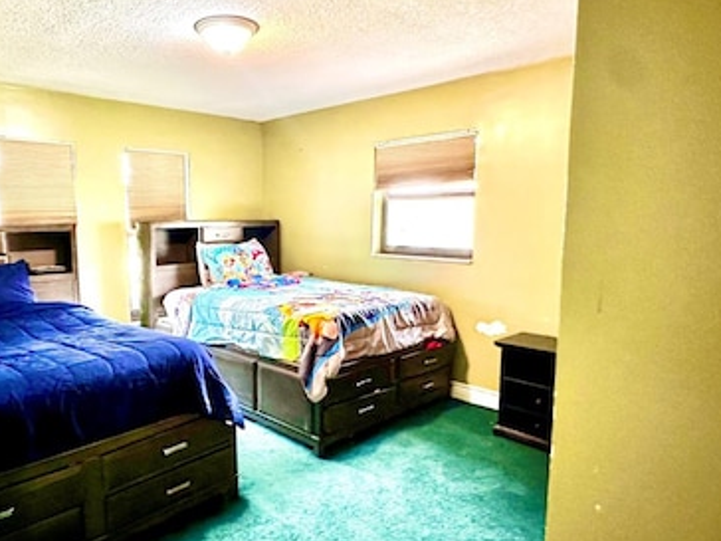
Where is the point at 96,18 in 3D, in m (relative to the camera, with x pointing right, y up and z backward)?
(-1.26, 1.20, -2.19)

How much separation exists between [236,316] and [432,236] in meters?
1.71

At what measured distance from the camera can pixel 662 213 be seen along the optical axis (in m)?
0.64

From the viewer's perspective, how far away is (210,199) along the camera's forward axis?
4.53 m

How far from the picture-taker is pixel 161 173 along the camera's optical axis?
13.5 ft

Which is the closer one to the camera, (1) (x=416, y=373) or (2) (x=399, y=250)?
(1) (x=416, y=373)

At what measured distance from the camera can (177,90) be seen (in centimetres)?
357

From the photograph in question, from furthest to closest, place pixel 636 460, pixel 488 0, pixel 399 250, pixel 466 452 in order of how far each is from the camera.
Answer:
1. pixel 399 250
2. pixel 466 452
3. pixel 488 0
4. pixel 636 460

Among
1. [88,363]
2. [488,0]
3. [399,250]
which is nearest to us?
[88,363]

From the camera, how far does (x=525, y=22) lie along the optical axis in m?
2.68

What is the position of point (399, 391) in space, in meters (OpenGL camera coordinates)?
(0.22, -0.80, -3.40)

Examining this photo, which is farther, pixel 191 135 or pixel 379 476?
pixel 191 135

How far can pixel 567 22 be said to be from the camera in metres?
2.73

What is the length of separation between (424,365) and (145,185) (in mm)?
2679

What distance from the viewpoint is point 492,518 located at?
240 cm

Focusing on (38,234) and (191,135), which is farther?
(191,135)

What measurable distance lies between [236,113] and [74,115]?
148 centimetres

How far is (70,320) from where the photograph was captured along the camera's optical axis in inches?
102

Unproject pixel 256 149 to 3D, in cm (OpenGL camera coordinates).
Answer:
(-108, 122, -494)

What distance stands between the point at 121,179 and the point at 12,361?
239cm

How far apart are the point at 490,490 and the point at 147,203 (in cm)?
328

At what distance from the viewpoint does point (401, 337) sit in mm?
3399

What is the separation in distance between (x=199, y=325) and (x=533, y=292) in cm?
231
